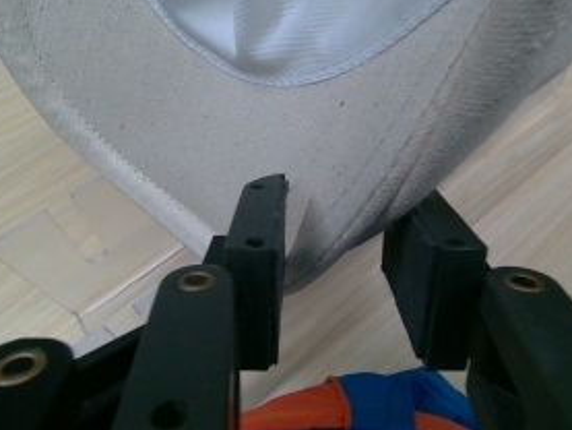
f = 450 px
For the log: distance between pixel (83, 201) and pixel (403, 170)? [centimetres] 14.7 cm
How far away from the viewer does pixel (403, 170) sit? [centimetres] 8.5 cm
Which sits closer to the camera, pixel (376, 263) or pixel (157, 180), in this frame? Pixel (157, 180)
